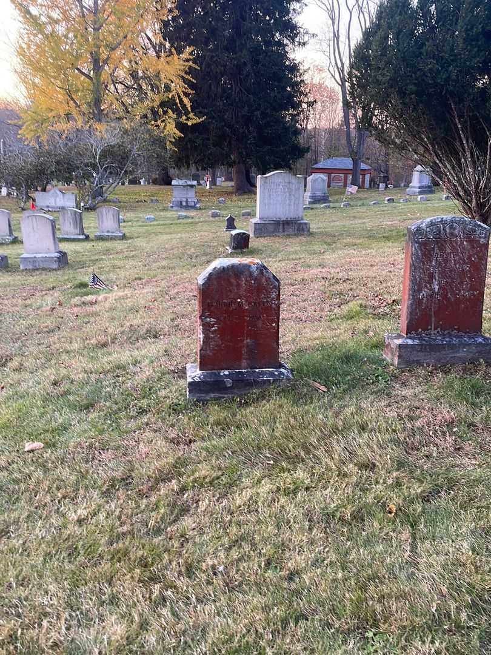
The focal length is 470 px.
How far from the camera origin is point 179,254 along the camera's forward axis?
1194 centimetres

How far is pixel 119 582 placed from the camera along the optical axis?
2.15m

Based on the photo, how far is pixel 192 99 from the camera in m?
29.8

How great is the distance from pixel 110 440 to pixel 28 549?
1.01 meters

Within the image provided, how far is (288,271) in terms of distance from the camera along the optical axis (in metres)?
8.81

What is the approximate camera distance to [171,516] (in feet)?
8.42

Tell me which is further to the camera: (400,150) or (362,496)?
(400,150)

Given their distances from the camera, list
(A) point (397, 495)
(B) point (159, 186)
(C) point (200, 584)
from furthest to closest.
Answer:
(B) point (159, 186) → (A) point (397, 495) → (C) point (200, 584)

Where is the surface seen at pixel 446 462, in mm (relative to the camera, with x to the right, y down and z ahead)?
(1181, 793, 2762)

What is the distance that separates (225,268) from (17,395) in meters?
2.20

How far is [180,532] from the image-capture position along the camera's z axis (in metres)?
2.43

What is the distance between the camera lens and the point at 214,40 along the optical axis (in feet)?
96.0

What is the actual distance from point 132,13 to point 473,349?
29872 millimetres

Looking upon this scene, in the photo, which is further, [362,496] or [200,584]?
[362,496]

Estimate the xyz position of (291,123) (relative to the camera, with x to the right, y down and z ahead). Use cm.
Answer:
(308, -1353, 3117)

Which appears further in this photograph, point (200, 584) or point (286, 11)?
point (286, 11)

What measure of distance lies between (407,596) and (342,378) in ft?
6.83

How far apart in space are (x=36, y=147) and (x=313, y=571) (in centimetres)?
2997

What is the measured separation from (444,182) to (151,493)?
395 inches

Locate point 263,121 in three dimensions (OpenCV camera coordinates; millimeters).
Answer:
(1121, -12905, 29469)

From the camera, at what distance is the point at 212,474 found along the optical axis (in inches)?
113

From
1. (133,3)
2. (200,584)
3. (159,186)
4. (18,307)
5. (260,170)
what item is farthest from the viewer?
(159,186)

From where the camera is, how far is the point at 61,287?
9.10 meters
